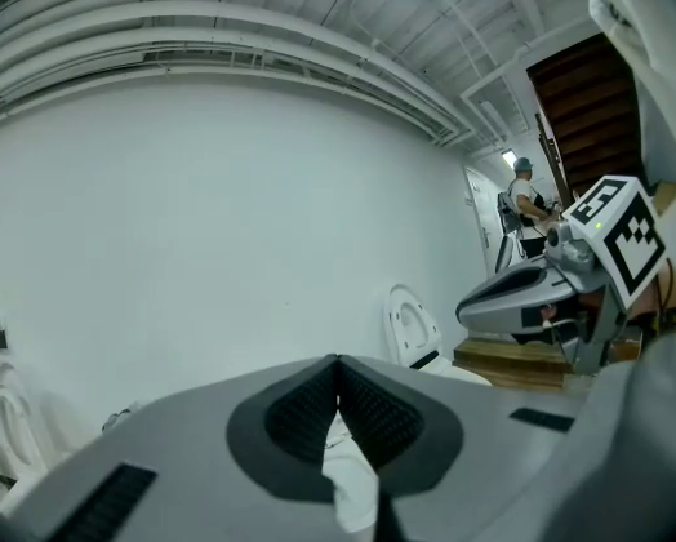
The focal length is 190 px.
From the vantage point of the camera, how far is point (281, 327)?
95.3cm

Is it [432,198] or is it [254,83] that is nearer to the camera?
[254,83]

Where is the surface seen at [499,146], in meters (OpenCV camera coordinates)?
(2.628, -1.955, 2.246)

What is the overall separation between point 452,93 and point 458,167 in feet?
3.942

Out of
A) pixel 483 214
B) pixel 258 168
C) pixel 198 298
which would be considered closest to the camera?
pixel 198 298

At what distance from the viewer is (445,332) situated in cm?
168.1

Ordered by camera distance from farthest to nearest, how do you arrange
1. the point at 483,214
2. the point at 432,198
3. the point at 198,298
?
1. the point at 483,214
2. the point at 432,198
3. the point at 198,298

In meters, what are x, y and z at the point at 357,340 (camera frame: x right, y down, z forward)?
(0.125, 0.431, 1.179)

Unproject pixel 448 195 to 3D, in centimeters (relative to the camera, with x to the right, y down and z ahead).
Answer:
(131.2, -87.9, 203.2)

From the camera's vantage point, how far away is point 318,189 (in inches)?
44.87

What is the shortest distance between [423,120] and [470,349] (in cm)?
246.1

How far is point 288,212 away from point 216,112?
2.581ft

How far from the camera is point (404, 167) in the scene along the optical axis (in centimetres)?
164.1

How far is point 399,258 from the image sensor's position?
1.441m

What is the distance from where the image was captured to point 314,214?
111.0cm

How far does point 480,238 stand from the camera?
2410mm

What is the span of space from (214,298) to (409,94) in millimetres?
2116

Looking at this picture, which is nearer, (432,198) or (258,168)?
(258,168)

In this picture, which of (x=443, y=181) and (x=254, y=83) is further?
(x=443, y=181)

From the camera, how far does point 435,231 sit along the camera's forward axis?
1758 mm

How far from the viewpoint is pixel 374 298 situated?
4.191 feet

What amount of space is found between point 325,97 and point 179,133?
1.170 metres

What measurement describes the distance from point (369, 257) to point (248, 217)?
790mm
